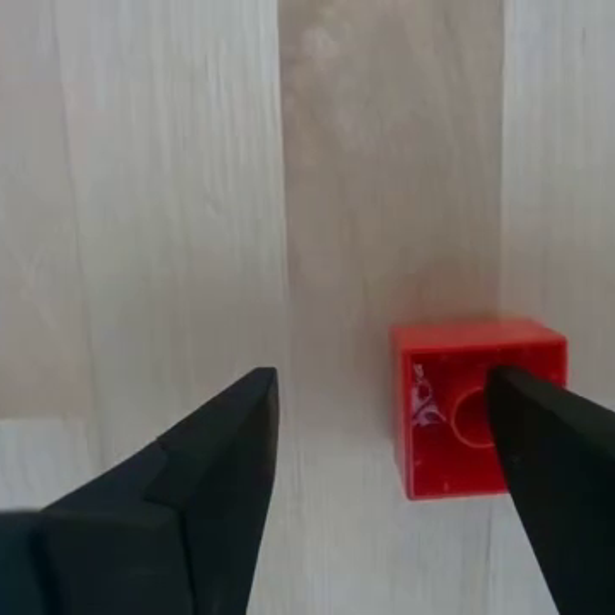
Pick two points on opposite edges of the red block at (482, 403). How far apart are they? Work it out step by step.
Actual size ~ 3.7 cm
Edge pixels: (477, 322), (488, 494)
Size in the image = sqrt((488 - 477)**2 + (494 - 322)**2) = 172 px
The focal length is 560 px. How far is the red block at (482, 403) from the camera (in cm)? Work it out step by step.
Depth = focal length * actual size / size in the image = 560 * 3.7 / 172 = 12.0 cm
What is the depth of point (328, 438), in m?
0.132
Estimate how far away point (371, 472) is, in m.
0.134
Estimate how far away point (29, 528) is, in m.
0.034
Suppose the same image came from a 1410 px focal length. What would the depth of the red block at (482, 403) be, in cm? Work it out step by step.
Depth = focal length * actual size / size in the image = 1410 * 3.7 / 172 = 30.3 cm
